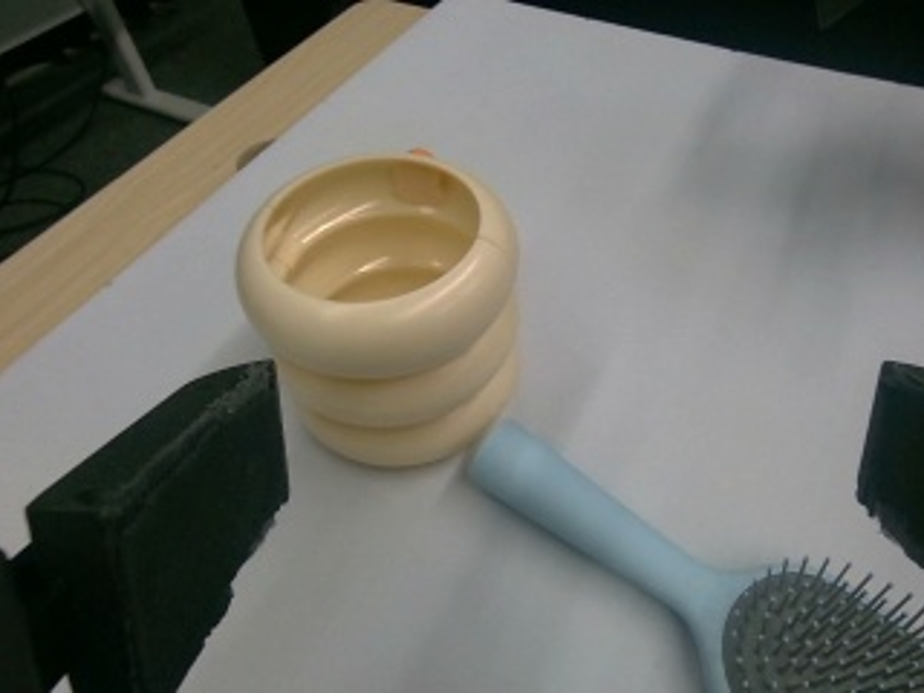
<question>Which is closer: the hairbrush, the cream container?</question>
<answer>The hairbrush.</answer>
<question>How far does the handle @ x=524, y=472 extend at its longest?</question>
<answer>99 millimeters.</answer>
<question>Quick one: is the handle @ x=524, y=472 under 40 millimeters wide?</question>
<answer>Yes.</answer>
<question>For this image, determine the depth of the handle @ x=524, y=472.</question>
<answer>245 millimeters.</answer>
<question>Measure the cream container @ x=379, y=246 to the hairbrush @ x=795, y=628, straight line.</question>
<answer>221 millimeters.</answer>
